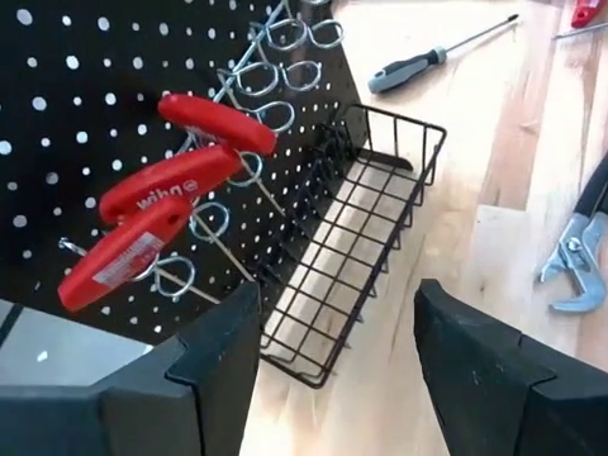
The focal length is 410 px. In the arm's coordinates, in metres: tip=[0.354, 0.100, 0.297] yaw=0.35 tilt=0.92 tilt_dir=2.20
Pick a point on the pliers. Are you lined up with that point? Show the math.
Pliers: at (574, 253)
Spot straight below the gripper: (434, 414)
Gap right in the image ≈ 0.141 m
Gap up in the image ≈ 0.125 m
Image right, in the arm's axes = (cos(yaw), sin(yaw)) = (cos(0.35), sin(0.35)) = (0.939, 0.343)
Image up, in the arm's axes = (-sin(yaw), cos(yaw)) = (-0.343, 0.939)
Move = gap right × image right + gap up × image up = 0.141 × (0.939, 0.343) + 0.125 × (-0.343, 0.939) = (0.090, 0.166) m
Target = tip + move = (0.354, 0.100) + (0.090, 0.166) = (0.444, 0.266) m
Length of the move = √(0.090² + 0.166²) = 0.189 m
Lined up (within 0.02 m)? 0.189 ≥ 0.02, so no
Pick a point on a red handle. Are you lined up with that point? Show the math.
Red handle: at (191, 172)
Spot straight below the gripper: (434, 414)
Gap right in the image ≈ -0.079 m
Gap up in the image ≈ 0.086 m
Image right, in the arm's axes = (cos(yaw), sin(yaw)) = (cos(0.35), sin(0.35)) = (0.939, 0.343)
Image up, in the arm's axes = (-sin(yaw), cos(yaw)) = (-0.343, 0.939)
Move = gap right × image right + gap up × image up = -0.079 × (0.939, 0.343) + 0.086 × (-0.343, 0.939) = (-0.104, 0.054) m
Target = tip + move = (0.354, 0.100) + (-0.104, 0.054) = (0.250, 0.154) m
Length of the move = √((-0.104)² + 0.054²) = 0.117 m
Lined up (within 0.02 m)? 0.117 ≥ 0.02, so no
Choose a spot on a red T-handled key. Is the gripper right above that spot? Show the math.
Red T-handled key: at (205, 118)
Spot straight below the gripper: (434, 414)
Gap right in the image ≈ -0.071 m
Gap up in the image ≈ 0.113 m
Image right, in the arm's axes = (cos(yaw), sin(yaw)) = (cos(0.35), sin(0.35)) = (0.939, 0.343)
Image up, in the arm's axes = (-sin(yaw), cos(yaw)) = (-0.343, 0.939)
Move = gap right × image right + gap up × image up = -0.071 × (0.939, 0.343) + 0.113 × (-0.343, 0.939) = (-0.105, 0.082) m
Target = tip + move = (0.354, 0.100) + (-0.105, 0.082) = (0.249, 0.182) m
Length of the move = √((-0.105)² + 0.082²) = 0.133 m
Lined up (within 0.02 m)? 0.133 ≥ 0.02, so no
